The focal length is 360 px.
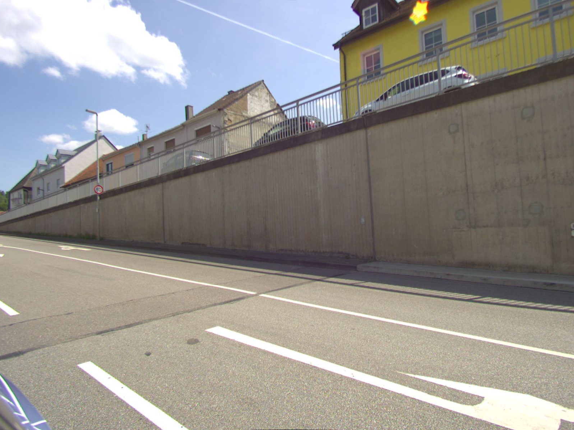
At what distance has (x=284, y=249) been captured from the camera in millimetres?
12774

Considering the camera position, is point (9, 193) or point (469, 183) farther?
point (9, 193)

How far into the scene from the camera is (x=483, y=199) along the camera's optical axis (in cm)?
852

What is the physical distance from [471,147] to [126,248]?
53.5ft

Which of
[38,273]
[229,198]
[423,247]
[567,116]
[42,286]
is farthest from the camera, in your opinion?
[229,198]

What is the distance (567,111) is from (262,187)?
926 cm

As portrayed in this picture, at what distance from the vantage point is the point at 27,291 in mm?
7666

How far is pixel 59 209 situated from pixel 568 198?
3299 centimetres

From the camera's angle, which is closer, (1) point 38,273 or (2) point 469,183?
(2) point 469,183

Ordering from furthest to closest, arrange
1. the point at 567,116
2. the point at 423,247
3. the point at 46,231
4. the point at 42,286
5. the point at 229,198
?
the point at 46,231 → the point at 229,198 → the point at 423,247 → the point at 42,286 → the point at 567,116

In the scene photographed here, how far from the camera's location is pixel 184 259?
12733 mm

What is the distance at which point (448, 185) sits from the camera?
9042mm

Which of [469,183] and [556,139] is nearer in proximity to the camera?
[556,139]

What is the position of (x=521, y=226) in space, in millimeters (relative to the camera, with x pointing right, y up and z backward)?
(5303, -248, -7994)

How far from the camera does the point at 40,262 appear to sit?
1302 cm

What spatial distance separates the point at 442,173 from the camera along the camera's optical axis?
9147 mm

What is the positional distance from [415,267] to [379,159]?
322 cm

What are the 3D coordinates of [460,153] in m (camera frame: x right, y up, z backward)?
(4.34, 1.48, -8.85)

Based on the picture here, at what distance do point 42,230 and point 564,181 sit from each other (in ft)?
125

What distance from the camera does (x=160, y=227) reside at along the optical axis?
61.1ft

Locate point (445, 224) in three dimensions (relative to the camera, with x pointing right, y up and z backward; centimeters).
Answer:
(406, -23, -907)

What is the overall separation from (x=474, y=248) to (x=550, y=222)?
1622 mm

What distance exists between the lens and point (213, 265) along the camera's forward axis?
11.3 metres
